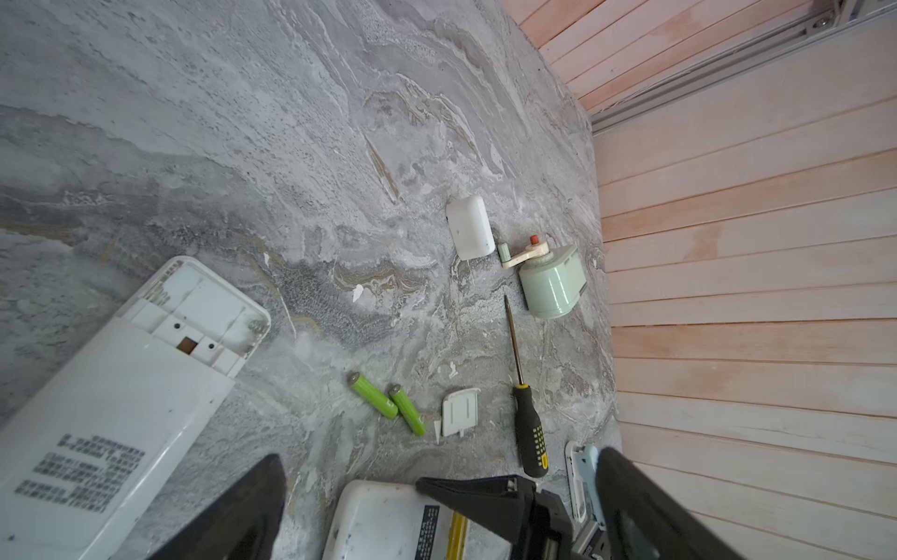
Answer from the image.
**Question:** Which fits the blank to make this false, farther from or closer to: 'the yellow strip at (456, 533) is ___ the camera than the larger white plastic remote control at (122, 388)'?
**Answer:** closer to

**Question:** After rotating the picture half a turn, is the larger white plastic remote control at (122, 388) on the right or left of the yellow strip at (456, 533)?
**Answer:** right

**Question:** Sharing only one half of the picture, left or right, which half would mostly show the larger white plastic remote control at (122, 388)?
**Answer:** left

